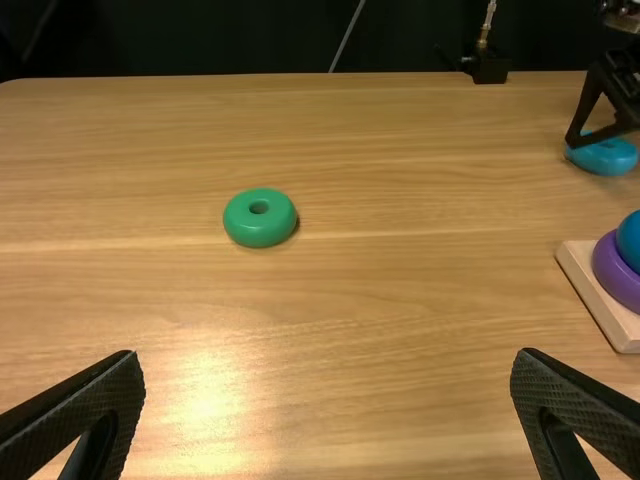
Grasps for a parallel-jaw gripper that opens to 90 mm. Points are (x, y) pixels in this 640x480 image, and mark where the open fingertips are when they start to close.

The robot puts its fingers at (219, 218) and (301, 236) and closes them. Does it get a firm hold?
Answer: Yes

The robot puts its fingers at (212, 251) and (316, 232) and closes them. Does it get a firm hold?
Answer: No

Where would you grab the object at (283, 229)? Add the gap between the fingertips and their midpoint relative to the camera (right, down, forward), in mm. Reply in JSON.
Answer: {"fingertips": [[211, 229], [309, 217]], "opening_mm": 79, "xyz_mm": [-50, -12, 316]}

